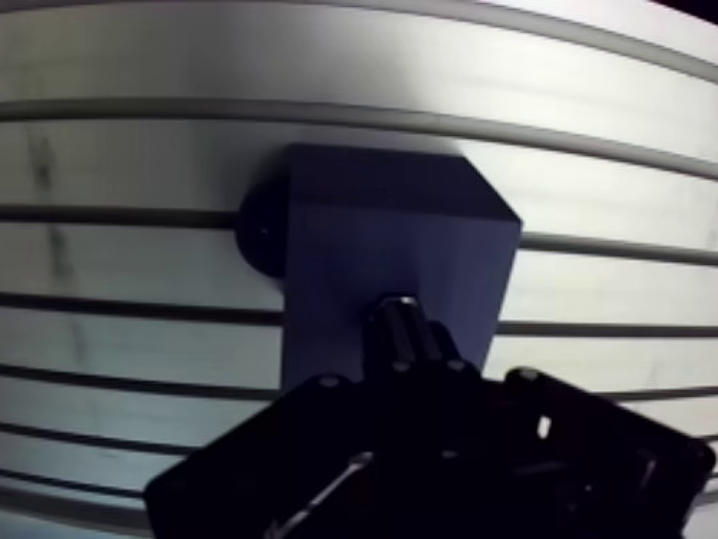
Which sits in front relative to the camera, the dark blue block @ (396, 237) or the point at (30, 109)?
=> dark blue block @ (396, 237)
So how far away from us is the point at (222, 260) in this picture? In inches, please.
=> 9.7
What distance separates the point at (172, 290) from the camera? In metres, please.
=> 0.250
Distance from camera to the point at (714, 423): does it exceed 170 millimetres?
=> yes
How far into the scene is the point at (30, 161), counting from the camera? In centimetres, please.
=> 21.1
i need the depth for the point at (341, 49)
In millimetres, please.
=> 206
